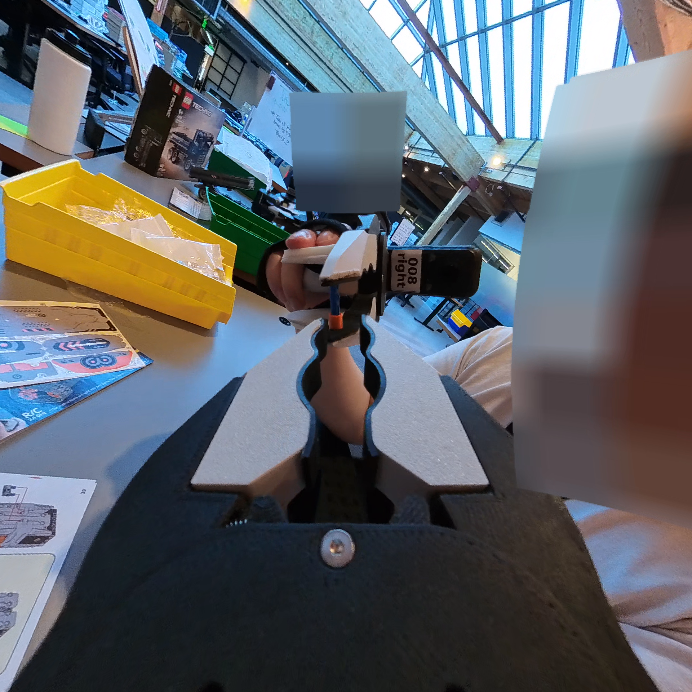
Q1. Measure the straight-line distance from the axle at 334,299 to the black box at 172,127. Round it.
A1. About 104cm

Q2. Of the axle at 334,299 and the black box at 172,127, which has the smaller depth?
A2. The axle

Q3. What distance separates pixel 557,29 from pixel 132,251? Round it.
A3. About 643cm

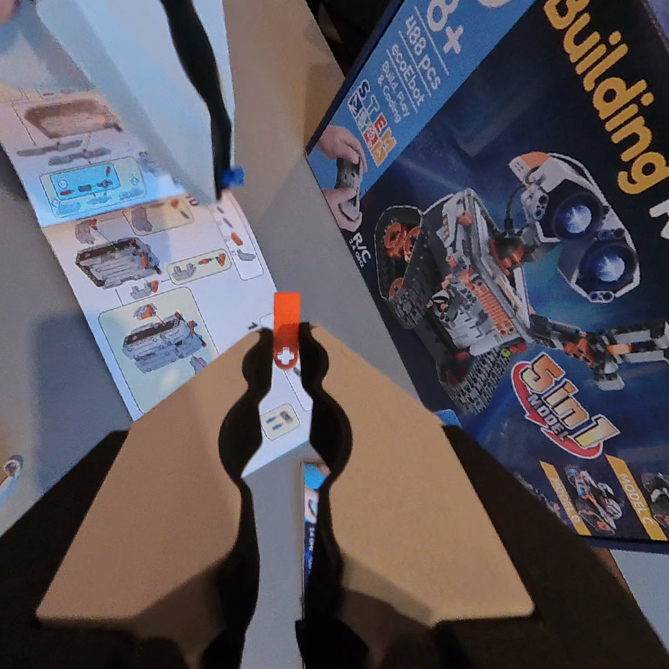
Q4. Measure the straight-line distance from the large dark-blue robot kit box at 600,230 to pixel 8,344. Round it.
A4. About 30cm

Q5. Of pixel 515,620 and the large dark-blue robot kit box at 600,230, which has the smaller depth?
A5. Pixel 515,620

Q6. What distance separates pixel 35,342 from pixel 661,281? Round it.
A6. About 31cm

